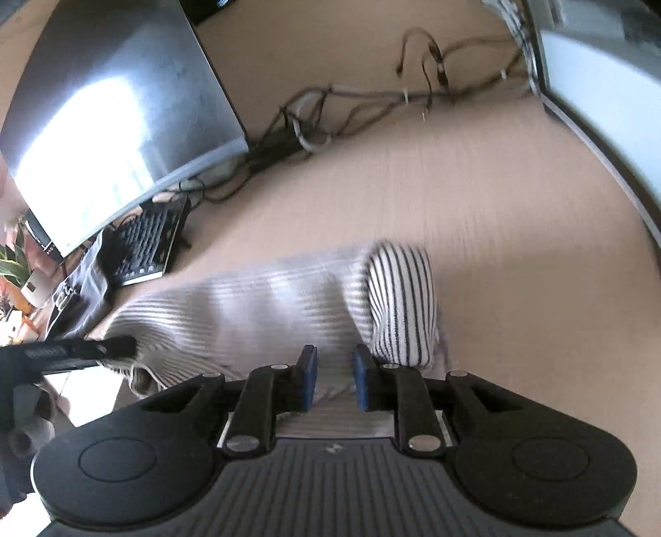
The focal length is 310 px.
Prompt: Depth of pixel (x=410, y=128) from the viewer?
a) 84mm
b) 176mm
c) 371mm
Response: c) 371mm

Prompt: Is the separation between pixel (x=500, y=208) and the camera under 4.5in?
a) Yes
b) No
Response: b) No

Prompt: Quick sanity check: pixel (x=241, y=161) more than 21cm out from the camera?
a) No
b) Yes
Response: b) Yes

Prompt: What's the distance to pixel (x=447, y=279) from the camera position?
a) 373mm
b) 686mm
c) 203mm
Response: c) 203mm

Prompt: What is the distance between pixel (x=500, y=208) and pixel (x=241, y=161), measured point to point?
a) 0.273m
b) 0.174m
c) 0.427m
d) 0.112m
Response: c) 0.427m

